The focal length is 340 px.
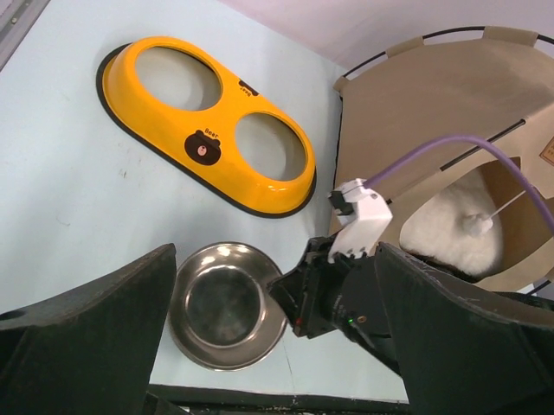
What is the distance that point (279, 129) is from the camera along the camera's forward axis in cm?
59.6

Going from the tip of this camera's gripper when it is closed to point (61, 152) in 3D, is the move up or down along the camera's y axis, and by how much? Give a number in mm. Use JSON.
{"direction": "up", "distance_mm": 86}

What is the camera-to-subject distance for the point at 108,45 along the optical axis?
1.680 ft

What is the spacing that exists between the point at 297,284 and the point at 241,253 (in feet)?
0.317

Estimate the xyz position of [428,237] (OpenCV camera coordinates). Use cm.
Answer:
(24.5, 4.7, 54.2)

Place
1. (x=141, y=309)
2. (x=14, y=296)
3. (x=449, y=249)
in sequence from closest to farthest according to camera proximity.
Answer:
(x=141, y=309), (x=14, y=296), (x=449, y=249)

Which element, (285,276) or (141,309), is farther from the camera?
(285,276)

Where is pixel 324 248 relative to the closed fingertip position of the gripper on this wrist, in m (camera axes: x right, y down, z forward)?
(0.047, 0.021, 0.174)

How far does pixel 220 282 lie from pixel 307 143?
28.1 cm

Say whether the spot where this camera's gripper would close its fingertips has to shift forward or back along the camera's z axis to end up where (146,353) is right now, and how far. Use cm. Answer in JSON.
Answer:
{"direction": "back", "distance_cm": 3.5}

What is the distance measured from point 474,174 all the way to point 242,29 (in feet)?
1.760

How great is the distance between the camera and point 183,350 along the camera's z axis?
349mm

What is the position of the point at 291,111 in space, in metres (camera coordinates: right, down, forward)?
(0.028, -0.187, 0.651)

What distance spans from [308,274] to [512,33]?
0.484 metres

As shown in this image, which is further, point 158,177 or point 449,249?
point 449,249

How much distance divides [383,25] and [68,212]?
706 millimetres

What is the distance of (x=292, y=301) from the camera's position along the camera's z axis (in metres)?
0.363

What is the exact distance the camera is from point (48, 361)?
6.6 centimetres

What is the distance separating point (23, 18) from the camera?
0.475 metres

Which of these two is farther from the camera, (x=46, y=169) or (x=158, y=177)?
(x=158, y=177)

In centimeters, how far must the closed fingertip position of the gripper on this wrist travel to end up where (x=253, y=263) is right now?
28.1

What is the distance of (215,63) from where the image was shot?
1.783 ft

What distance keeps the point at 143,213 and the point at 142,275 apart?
34.0 cm

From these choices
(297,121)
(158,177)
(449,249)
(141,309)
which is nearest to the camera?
(141,309)

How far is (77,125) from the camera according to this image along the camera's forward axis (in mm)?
435

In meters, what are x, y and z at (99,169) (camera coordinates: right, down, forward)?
(-0.224, -0.050, 0.425)

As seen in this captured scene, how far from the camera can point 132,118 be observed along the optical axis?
460 millimetres
